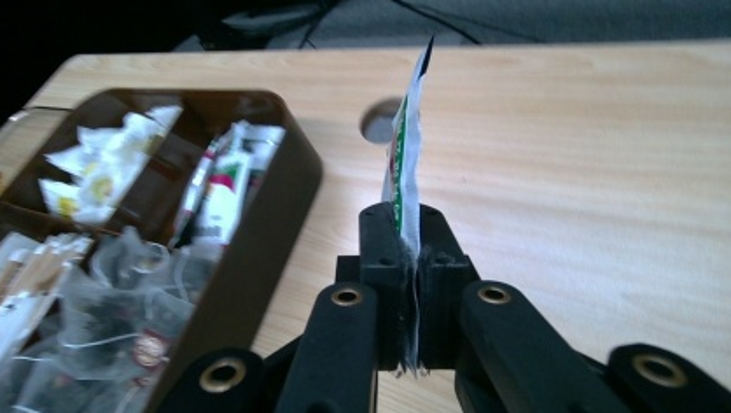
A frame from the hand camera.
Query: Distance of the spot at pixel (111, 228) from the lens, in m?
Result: 0.275 m.
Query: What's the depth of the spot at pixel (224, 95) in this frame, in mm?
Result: 296 mm.
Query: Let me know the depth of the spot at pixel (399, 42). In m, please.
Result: 1.377 m.
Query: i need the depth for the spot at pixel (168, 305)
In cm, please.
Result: 22.0 cm.
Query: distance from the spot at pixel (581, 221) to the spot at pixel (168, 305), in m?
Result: 0.248 m.
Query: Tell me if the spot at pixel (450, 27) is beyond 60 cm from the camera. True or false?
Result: True.
